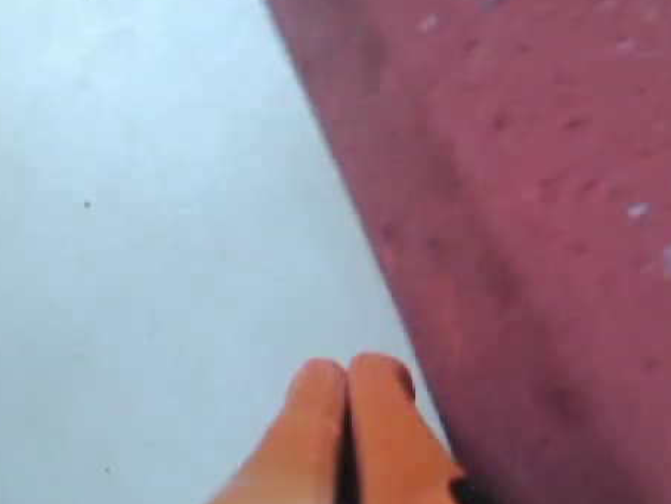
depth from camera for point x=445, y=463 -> I'd estimate 8.6 centimeters.
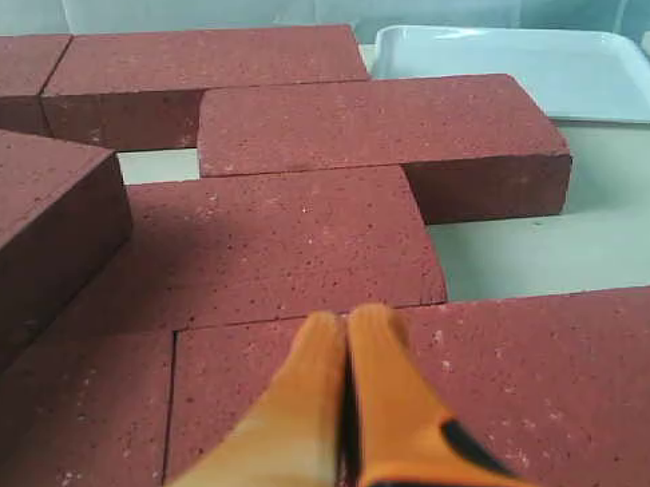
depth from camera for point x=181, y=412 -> I'd estimate 26.4 centimeters.
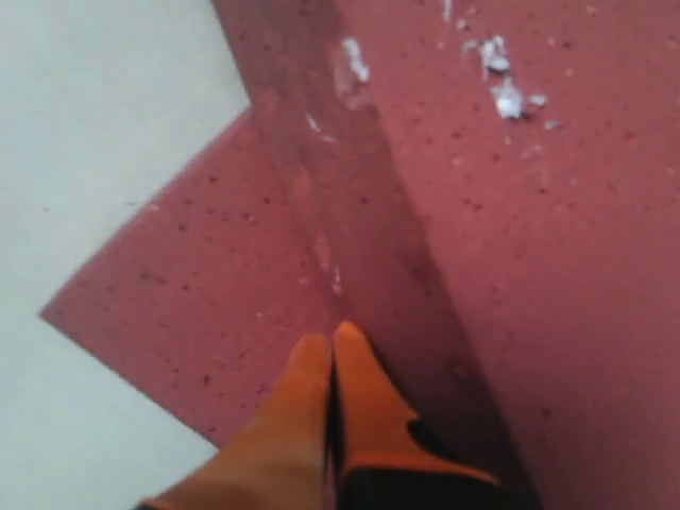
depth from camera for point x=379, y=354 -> I'd estimate 11.9 centimeters.
